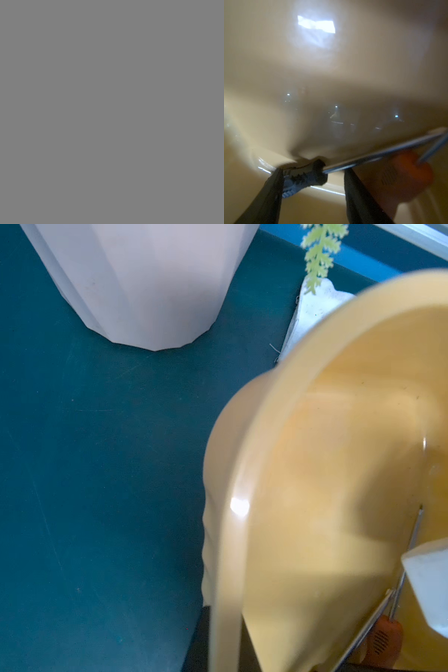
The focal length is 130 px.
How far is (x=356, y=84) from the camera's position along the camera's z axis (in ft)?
0.208

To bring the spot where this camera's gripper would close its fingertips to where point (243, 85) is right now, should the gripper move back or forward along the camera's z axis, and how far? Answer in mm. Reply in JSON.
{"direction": "back", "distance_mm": 33}

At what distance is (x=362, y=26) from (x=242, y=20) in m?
0.048

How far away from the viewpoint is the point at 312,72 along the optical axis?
58mm

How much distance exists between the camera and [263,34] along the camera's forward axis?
47mm

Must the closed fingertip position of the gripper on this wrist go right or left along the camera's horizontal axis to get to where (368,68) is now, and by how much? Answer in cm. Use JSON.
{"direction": "right", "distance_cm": 3.4}

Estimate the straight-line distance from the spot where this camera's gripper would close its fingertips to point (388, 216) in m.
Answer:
0.052

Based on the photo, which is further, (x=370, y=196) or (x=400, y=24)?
(x=370, y=196)

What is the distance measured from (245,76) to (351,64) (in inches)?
2.11

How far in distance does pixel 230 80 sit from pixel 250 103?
17mm

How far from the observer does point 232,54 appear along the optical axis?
0.051 m

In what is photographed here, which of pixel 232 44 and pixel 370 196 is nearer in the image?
pixel 232 44

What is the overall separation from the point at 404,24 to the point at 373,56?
1.4cm

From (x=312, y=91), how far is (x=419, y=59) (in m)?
0.046

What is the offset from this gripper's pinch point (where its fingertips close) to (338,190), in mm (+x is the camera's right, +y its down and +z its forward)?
(22, 22, 33)

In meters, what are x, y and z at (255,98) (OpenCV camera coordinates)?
(-0.048, -0.007, 0.066)

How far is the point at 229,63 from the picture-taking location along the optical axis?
2.09 inches

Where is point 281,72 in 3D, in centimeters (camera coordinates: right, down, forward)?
(-2.7, -1.8, 5.7)

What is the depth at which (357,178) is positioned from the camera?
88 millimetres

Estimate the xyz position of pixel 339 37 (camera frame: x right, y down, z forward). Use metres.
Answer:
(0.001, -0.028, 0.051)

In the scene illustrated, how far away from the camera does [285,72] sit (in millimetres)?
57

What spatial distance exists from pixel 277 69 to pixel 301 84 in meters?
0.014

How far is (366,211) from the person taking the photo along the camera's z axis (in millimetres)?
68

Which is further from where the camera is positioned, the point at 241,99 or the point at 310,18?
the point at 241,99

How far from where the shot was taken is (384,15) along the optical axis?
0.050 m
